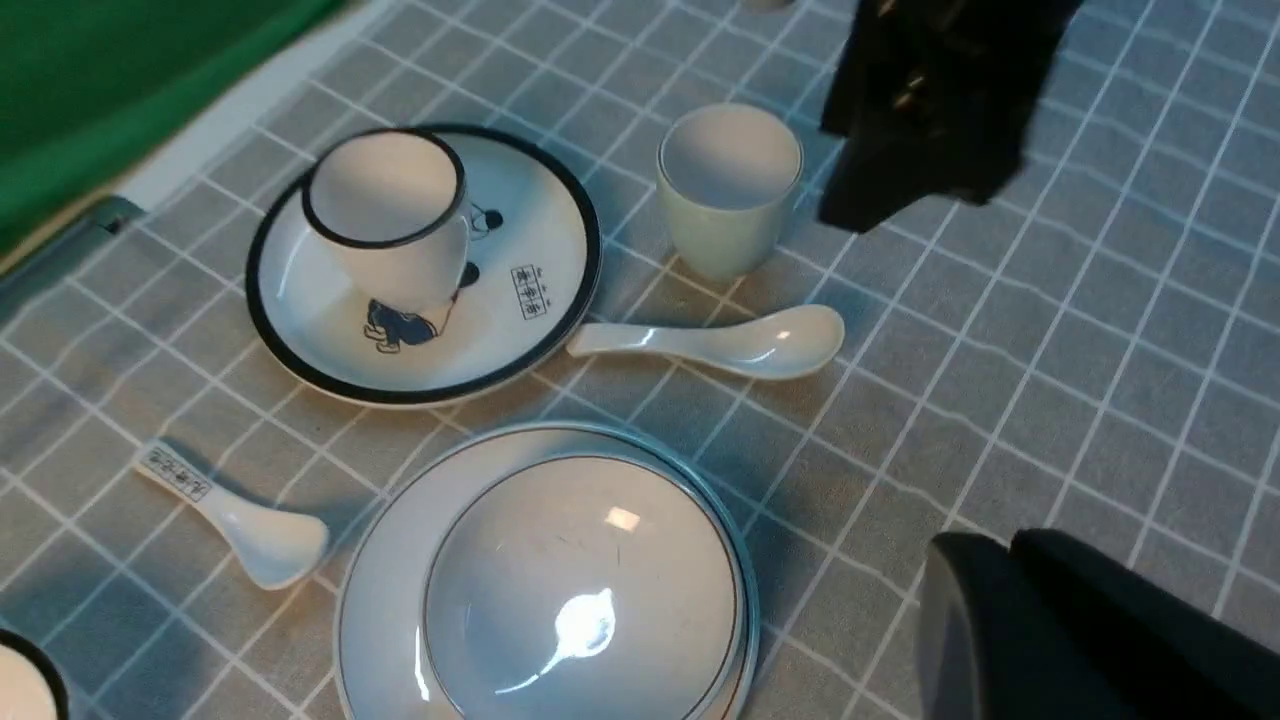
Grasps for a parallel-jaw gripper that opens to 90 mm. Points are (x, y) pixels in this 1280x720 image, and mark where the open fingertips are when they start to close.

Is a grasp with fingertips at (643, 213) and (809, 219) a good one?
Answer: Yes

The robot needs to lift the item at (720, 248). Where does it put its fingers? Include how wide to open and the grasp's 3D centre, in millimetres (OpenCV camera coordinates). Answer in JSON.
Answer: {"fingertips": [[641, 187], [812, 201]], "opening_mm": 90, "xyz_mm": [44, -93, 474]}

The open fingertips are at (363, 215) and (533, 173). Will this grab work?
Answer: No

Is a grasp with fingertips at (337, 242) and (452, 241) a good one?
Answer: No

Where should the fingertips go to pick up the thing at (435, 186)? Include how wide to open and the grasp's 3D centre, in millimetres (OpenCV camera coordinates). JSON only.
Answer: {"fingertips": [[314, 261], [485, 206]], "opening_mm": 90, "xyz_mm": [-124, -71, 463]}

